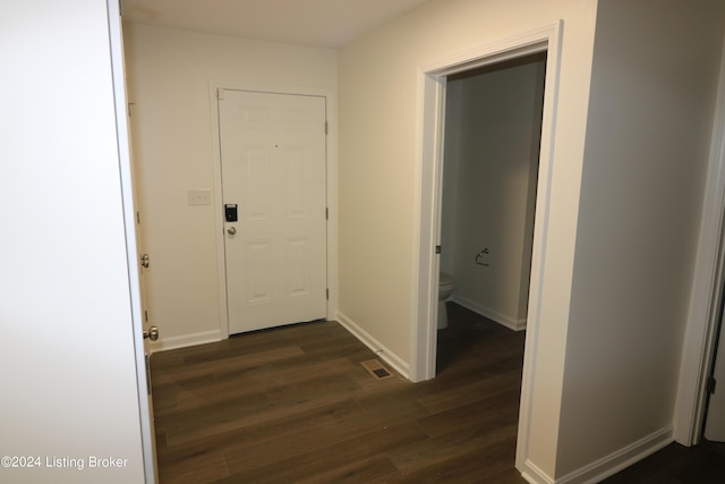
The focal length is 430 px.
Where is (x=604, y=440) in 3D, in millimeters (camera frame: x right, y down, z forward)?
(1145, 939, 2035)

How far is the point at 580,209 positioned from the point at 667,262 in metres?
0.74

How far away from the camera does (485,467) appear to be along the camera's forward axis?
2092 millimetres

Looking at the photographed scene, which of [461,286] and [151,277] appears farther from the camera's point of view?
[461,286]

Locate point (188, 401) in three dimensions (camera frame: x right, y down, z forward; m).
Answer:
(-1.06, 0.98, 2.63)

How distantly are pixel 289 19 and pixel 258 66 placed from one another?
24.6 inches

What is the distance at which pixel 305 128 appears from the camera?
3557mm

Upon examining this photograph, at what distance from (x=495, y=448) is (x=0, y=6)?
2.48 m

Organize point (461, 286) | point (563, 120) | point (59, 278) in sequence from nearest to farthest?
point (59, 278), point (563, 120), point (461, 286)

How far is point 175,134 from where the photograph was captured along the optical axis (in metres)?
3.12

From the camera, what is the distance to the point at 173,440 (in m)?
2.27

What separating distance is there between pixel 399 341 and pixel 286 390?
84 cm

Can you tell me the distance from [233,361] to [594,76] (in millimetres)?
2817

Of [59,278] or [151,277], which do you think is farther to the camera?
[151,277]

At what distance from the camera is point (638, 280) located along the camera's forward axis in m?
1.96

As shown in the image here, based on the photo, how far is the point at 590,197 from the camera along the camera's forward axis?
170 centimetres

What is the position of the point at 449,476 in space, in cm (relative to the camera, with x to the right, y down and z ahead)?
(41, 111, 203)

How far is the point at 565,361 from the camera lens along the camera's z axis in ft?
5.92

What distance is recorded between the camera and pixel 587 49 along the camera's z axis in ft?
5.21

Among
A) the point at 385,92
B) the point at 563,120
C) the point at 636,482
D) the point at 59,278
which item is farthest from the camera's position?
the point at 385,92

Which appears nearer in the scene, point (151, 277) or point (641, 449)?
point (641, 449)

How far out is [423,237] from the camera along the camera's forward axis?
2.69 m

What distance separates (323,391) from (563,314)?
1.60 metres
